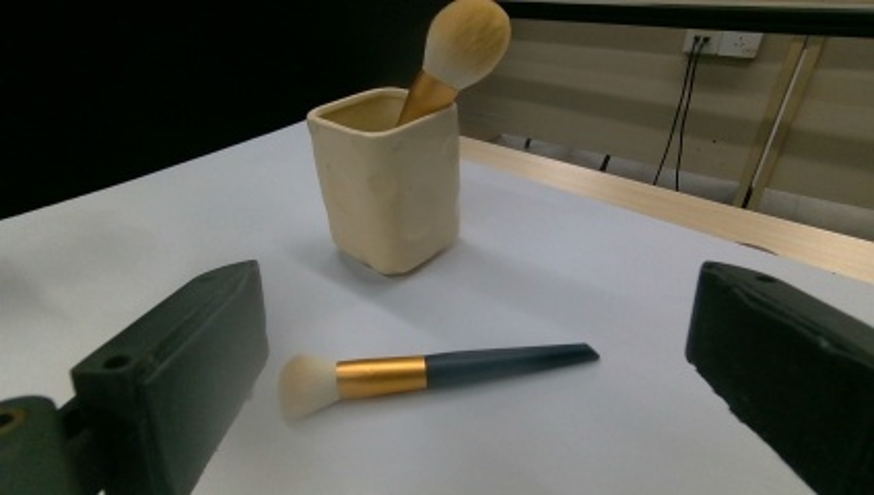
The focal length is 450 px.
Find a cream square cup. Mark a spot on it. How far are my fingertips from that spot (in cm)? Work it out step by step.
Where the fingertips would meet: at (471, 273), depth ≈ 11.2 cm
Cream square cup: at (386, 166), depth ≈ 26.6 cm
Forward = object depth - fingertip depth = 26.6 - 11.2 = 15.4 cm
Right of the fingertips ≈ -3.8 cm
Down from the fingertips ≈ -5.5 cm
Total distance = √(forward² + right² + down²) = √(15.4² + (-3.8)² + (-5.5)²) = 16.8 cm
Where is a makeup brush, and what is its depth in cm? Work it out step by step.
Location: (468, 31)
Edge pixels: (424, 55), (485, 76)
Size in the image = √((485 - 424)² + (76 - 55)²) = 65 px
True size ≈ 3.8 cm
Distance = focal length · true size / size in the image = 450 · 3.8 / 65 = 26.3 cm
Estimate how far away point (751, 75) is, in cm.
114.3
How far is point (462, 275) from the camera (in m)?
0.317
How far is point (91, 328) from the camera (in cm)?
29.4
